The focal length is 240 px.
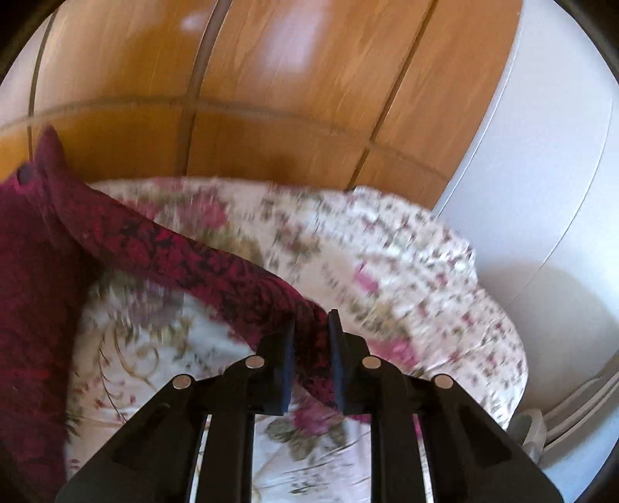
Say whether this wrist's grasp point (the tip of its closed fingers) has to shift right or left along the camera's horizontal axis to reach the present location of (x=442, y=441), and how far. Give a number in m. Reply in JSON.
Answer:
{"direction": "right", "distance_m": 0.037}

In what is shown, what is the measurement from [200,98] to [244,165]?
0.17 metres

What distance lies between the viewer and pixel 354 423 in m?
0.16

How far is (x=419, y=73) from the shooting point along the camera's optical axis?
1.344 feet

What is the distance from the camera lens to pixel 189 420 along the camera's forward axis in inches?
1.98

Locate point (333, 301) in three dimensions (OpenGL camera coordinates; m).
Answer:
(0.027, -0.049, -0.268)

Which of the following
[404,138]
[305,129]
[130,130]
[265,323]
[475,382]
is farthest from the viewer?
[404,138]

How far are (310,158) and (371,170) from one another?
186 millimetres

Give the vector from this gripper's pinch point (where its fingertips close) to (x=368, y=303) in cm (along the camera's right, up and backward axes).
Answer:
(7.2, -1.8, -15.8)

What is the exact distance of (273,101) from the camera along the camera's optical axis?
38.4 cm

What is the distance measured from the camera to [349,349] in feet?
0.28

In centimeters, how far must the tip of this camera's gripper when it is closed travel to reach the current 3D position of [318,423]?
9.3

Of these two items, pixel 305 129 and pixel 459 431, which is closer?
pixel 459 431

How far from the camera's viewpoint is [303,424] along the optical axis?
5.88 inches

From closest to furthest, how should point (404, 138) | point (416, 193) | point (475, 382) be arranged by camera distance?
point (475, 382) → point (404, 138) → point (416, 193)

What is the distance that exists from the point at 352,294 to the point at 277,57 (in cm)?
43.3

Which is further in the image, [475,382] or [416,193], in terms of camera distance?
[416,193]

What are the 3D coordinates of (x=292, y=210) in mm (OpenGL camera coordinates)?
(-29, 82, -391)

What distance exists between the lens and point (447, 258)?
17.92 inches

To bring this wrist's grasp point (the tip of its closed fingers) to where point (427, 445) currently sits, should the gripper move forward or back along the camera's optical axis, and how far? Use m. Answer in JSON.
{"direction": "back", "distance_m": 0.079}

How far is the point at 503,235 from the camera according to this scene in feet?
1.92

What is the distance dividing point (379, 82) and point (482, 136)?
0.48m

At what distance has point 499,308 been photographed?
0.40 m

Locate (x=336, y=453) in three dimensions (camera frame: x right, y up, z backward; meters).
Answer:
(0.020, -0.147, -0.135)

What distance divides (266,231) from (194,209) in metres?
0.11

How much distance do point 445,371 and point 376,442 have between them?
0.830ft
